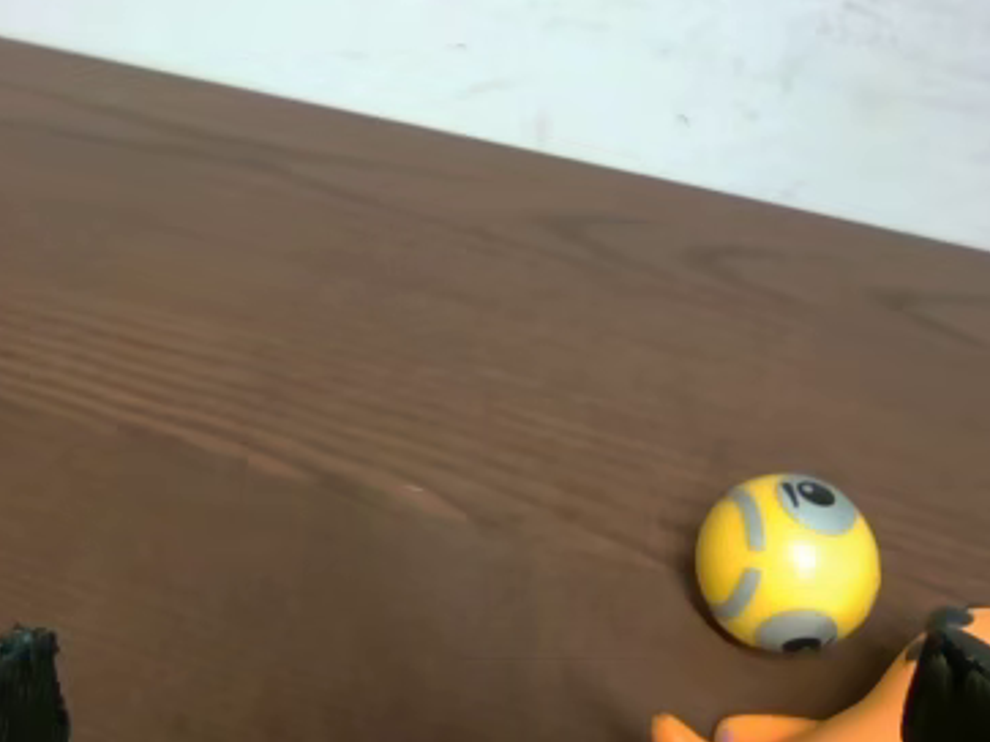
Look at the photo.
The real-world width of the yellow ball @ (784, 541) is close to 6 cm.
